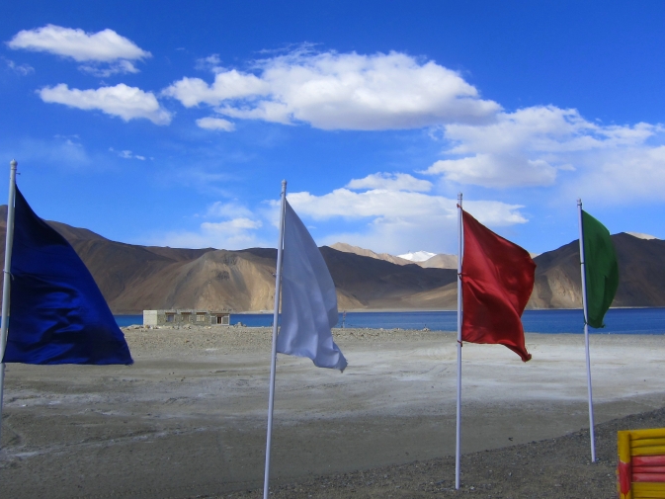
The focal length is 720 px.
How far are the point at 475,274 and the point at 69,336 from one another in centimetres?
389

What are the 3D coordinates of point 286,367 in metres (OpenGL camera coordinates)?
(-1.36, -3.47, -21.20)

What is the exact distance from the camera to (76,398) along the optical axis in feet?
50.6

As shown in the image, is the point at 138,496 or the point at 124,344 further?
the point at 138,496

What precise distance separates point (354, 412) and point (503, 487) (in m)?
6.49

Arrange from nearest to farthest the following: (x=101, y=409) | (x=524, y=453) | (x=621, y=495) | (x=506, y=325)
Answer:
1. (x=621, y=495)
2. (x=506, y=325)
3. (x=524, y=453)
4. (x=101, y=409)

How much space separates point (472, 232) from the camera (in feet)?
24.2

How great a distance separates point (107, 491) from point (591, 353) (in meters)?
21.1

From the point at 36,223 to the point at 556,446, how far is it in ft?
22.6

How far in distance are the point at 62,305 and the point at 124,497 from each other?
118 inches

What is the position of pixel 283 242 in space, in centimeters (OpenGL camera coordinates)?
(-43, 6, -633)

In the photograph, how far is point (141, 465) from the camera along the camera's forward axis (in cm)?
937

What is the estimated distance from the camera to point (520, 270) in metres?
7.48

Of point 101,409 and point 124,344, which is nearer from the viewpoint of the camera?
point 124,344

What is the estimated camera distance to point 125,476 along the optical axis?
8.83m

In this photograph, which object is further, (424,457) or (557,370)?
(557,370)

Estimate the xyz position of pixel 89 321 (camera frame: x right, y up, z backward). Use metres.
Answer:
(-2.01, -0.60, -6.04)

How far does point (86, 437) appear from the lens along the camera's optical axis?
11337 mm

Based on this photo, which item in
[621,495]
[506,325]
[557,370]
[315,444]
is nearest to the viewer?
[621,495]

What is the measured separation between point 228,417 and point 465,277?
722 centimetres

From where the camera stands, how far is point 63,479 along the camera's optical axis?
873 centimetres

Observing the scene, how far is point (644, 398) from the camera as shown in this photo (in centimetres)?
1471

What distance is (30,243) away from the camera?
19.7 ft
